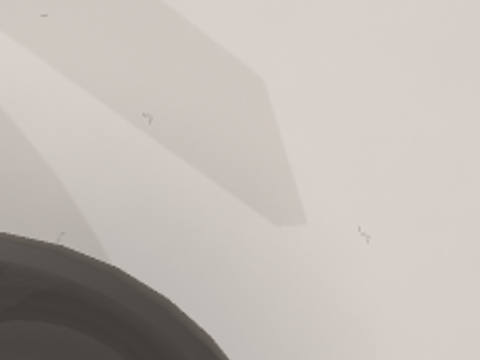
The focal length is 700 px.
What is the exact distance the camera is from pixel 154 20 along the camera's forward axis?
14.8cm

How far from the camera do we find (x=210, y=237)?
0.504ft

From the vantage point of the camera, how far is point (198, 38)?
0.148m

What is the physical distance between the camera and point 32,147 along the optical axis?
0.153 m
